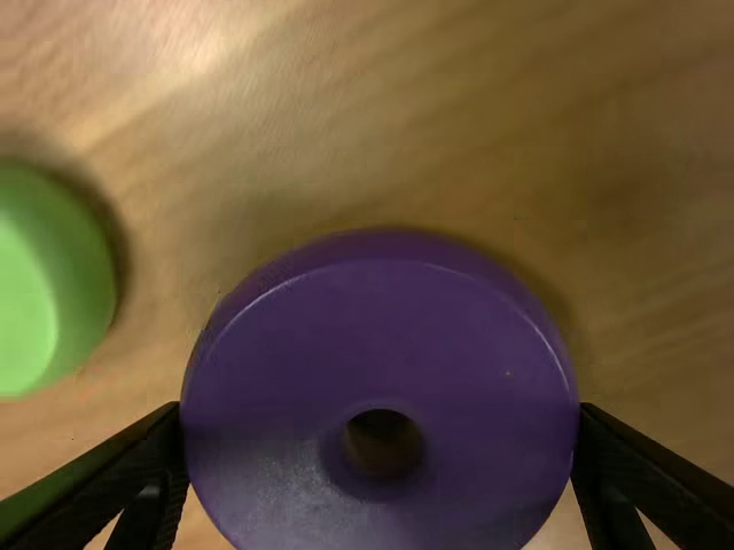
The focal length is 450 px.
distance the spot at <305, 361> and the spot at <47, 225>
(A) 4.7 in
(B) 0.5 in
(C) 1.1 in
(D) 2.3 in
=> D
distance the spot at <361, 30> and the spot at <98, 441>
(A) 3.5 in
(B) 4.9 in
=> B
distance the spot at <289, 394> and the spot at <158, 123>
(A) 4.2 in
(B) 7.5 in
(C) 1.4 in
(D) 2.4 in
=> D
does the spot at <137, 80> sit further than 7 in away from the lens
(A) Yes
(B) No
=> B
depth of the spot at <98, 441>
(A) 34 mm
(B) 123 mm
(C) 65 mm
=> B
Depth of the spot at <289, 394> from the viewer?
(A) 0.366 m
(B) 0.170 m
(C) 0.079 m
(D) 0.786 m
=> C
